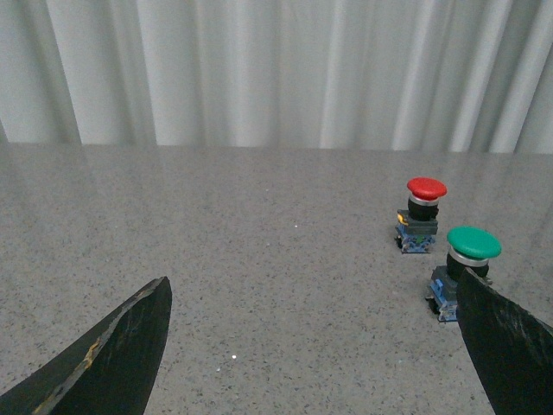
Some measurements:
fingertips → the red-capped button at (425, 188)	28 centimeters
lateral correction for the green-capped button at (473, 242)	right
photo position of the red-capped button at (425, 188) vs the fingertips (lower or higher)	higher
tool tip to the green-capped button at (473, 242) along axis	14 centimeters
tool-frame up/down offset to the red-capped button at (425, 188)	8 centimeters down
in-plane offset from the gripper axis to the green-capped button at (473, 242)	14 centimeters right, 8 centimeters down
